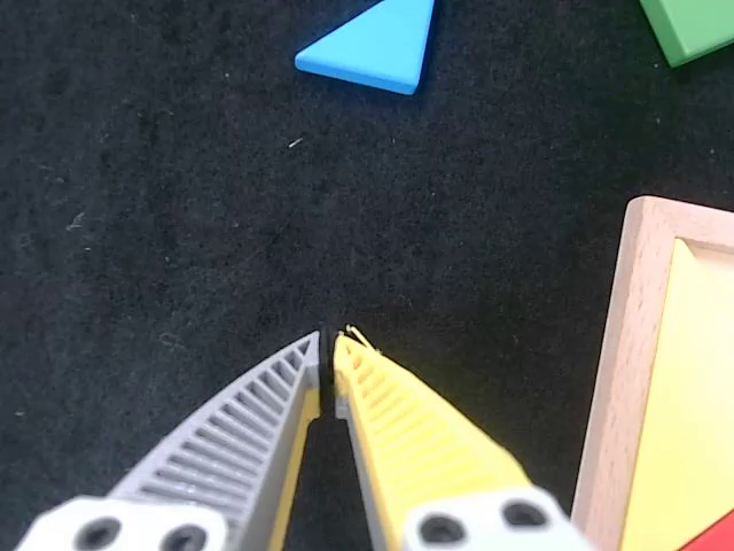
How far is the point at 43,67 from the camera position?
0.140 m

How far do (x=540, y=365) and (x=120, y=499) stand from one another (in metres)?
0.109

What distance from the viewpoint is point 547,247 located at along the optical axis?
0.146 meters

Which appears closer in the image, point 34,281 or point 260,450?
point 260,450

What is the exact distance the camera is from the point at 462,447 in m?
0.090

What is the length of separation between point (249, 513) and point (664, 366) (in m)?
0.117

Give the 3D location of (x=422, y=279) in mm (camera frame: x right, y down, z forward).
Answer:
(19, 3, 143)

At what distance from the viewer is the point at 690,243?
143mm

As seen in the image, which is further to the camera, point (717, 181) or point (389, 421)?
point (717, 181)

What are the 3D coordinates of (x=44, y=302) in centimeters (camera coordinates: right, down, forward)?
(-8.1, 0.9, 13.7)

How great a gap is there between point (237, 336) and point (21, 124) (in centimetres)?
8.1

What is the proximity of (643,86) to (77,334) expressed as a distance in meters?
0.170

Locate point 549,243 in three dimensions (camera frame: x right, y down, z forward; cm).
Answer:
(5.4, -0.7, 14.6)

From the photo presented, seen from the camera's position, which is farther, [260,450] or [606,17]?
[606,17]

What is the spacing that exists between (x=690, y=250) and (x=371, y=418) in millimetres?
104

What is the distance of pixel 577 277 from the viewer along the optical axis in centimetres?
14.6

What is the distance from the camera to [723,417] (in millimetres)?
141

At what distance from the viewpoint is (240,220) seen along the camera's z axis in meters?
0.141

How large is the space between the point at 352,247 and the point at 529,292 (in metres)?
0.050

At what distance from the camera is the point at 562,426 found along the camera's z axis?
0.143 meters

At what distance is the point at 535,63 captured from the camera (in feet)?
0.485
